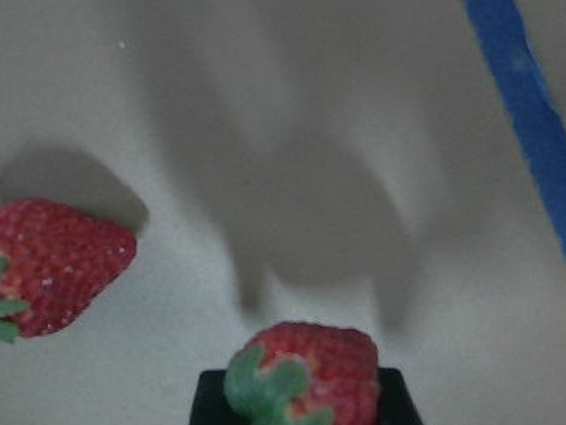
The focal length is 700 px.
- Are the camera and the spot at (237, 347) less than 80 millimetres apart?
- no
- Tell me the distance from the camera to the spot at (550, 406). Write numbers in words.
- one hundred eighty millimetres
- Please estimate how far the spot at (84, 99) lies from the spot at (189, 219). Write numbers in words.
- thirty-seven millimetres
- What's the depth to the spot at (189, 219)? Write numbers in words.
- one hundred sixty-five millimetres
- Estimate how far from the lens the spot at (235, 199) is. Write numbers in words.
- one hundred sixty-three millimetres
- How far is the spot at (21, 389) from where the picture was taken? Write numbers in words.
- one hundred eighty-seven millimetres
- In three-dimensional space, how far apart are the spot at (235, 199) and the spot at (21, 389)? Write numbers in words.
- eighty-two millimetres
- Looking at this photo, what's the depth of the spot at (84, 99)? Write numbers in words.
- one hundred fifty-five millimetres
